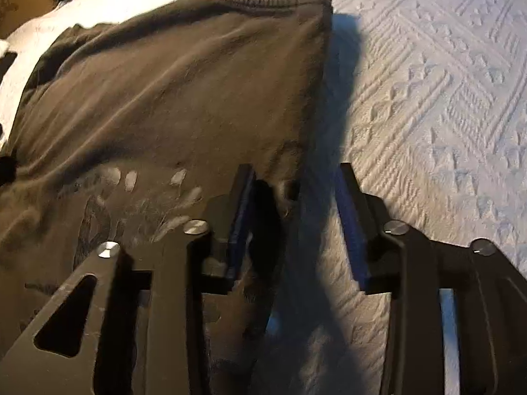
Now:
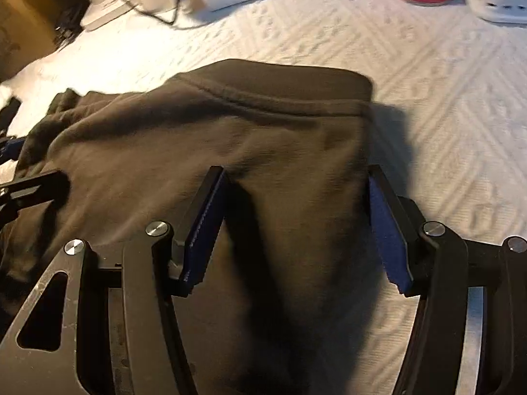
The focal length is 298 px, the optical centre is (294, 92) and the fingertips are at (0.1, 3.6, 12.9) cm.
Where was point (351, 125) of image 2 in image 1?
[316, 8]
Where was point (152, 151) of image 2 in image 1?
[169, 42]
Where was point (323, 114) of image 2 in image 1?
[297, 4]
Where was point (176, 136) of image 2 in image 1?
[188, 30]
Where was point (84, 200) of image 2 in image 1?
[99, 89]
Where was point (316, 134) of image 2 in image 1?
[293, 17]
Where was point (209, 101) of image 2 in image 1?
[216, 4]
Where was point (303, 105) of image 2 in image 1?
[284, 1]
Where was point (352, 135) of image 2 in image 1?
[317, 13]
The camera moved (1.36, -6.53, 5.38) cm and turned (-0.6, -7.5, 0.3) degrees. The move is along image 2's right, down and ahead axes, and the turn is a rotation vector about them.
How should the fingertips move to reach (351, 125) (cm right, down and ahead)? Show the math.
Same point in image 1: (316, 8)
Lens distortion: small
Corrected for the turn = (316, 8) rotated by (0.6, 7.5, -0.3) degrees = (356, 3)
Disparity in y = 3 - 125 = -122 px
Pixels from centre = 3 - 92 = -89 px
Depth = (focal length * move down - pixels from centre * move ahead) / disparity = (298 * (-6.53) - (-89) * 5.38) / (-122) = (-1945.94 - (-478.82)) / (-122) = -1467.12 / (-122) = 12.0 cm
Right of the camera = (x - centre x) * depth / focal length = (351 - 294) * 12.0 / 298 = 2.3 cm
Down from the camera = (y - centre y) * depth / focal length = (125 - 92) * 12.0 / 298 = 1.3 cm
From the fingertips = (right, down, depth) - fingertips = (2.3, 1.3, 12.0) - (0.1, 3.6, 12.9) = (2.2, -2.3, -0.9) cm
Is that point where the fingertips would close? no
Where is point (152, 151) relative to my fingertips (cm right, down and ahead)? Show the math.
Same point in image 1: (169, 42)
Lens distortion: too large to triangulate
Depth ≈ 13.9 cm
Right of the camera ≈ -7.3 cm
Down from the camera ≈ 3.0 cm
From the fingertips = (right, down, depth) - fingertips = (-7.3, 3.0, 13.9) - (0.1, 3.6, 12.9) = (-7.4, -0.6, 1.0) cm
Is that point where the fingertips would close? no
